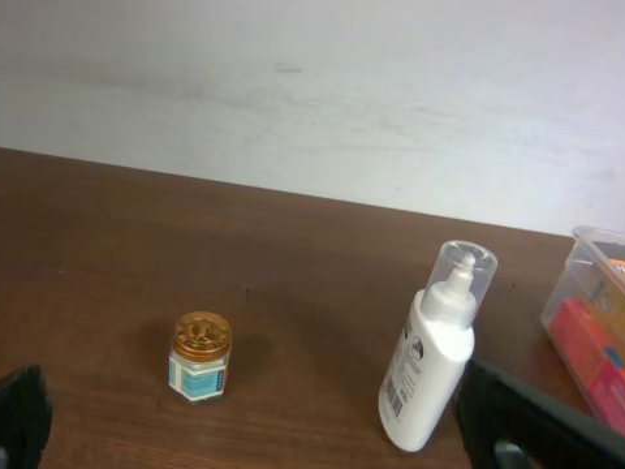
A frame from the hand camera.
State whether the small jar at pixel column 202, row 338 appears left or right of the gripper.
left
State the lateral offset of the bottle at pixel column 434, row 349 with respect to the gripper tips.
right: 9.8 cm
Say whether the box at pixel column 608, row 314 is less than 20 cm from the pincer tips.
no
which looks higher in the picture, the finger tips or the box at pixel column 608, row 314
the box at pixel column 608, row 314
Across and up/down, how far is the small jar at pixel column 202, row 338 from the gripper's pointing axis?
left: 3.6 cm, down: 11.0 cm
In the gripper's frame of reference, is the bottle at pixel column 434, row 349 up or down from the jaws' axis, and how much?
down: 8.6 cm
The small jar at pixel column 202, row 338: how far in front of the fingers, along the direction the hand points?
14.8 cm
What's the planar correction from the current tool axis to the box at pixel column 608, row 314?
right: 28.0 cm, down: 13.1 cm
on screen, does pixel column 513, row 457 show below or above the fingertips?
below
